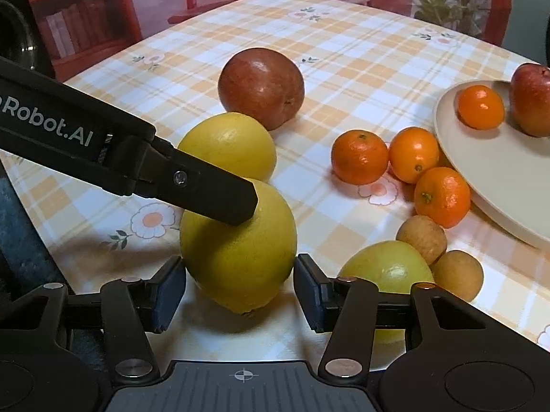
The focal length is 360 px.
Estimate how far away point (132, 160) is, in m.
0.09
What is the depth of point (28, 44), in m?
0.98
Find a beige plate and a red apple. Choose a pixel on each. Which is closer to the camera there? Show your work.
Beige plate: pixel (524, 181), depth ≈ 19.8 cm
Red apple: pixel (259, 82), depth ≈ 24.1 cm
Compare the depths: 19.8 < 24.1
Closer: beige plate
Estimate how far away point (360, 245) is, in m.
0.19
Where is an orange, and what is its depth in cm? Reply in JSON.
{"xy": [360, 153], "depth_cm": 20.8}
